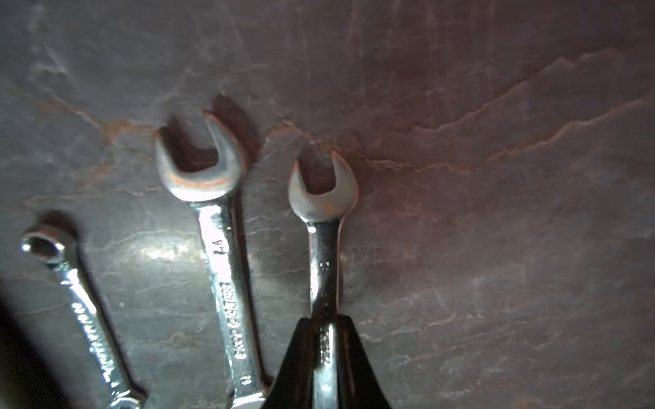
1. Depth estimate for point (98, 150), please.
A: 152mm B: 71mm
B
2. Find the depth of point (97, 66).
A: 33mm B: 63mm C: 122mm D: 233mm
B
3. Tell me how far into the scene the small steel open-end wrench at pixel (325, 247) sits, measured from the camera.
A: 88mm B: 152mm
A
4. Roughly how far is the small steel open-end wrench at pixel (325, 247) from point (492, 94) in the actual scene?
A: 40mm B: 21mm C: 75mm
C
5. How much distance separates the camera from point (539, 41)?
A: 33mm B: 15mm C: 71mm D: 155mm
C
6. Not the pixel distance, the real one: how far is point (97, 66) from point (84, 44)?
5mm.
